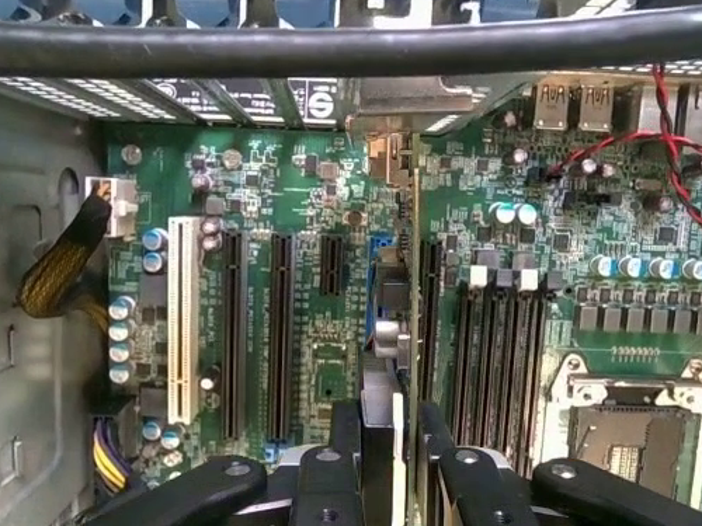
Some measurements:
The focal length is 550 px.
Q: Distance of the CPU socket seen at (625,428) relative to the gpu seen at (381,396)? Answer in centimetres. Answer in JSON.
A: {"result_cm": 16.0}
Q: quick q: the gpu seen at (381,396) farther from cam than the CPU socket seen at (625,428)? Answer in JSON.
A: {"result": false}
Q: distance camera the spot at pixel (302,244)
Answer in centimetres. Answer in JSON.
A: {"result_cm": 23.5}
Q: Distance from camera: which is greater, the spot at pixel (442,502) or the spot at pixel (486,163)? Answer in JSON.
A: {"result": "spot at pixel (486,163)"}
Q: Tell me the distance from the viewpoint to the spot at pixel (541,366). Answer in centimetres. Answer in JSON.
A: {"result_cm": 23.9}
Q: Between the spot at pixel (7,376) and the spot at pixel (313,142), which is at greater depth? Answer in JSON.
A: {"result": "spot at pixel (313,142)"}
Q: Is the gap between the camera and the spot at pixel (527,154) smaller than 10 centimetres? Answer in JSON.
A: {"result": false}
